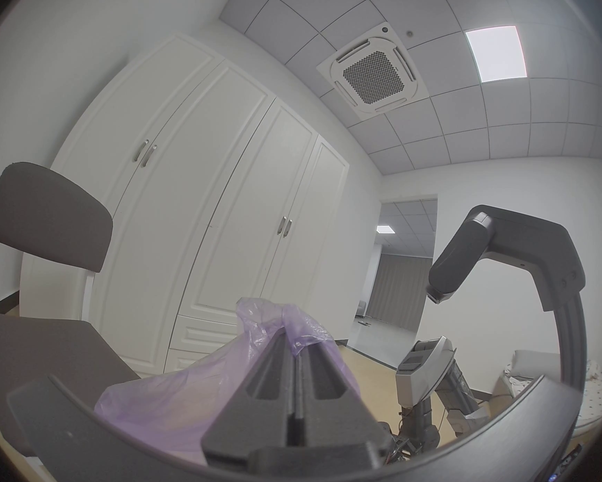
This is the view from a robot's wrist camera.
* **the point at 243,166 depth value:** 33.7 in.
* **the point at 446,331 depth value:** 63.6 in.
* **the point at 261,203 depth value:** 37.0 in.
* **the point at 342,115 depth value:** 82.3 in.
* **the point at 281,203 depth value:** 40.2 in.
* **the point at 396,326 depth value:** 205.8 in.
